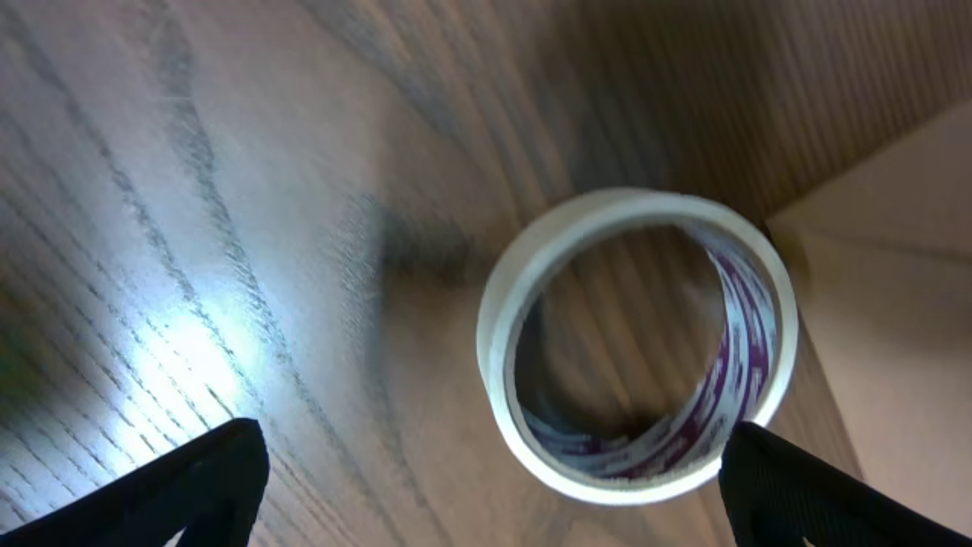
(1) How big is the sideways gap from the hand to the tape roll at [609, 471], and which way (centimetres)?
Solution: 3.7 centimeters to the right
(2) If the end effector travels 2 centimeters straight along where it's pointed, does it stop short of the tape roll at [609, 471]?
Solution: yep
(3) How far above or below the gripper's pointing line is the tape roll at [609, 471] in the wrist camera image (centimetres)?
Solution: 4.5 centimeters down
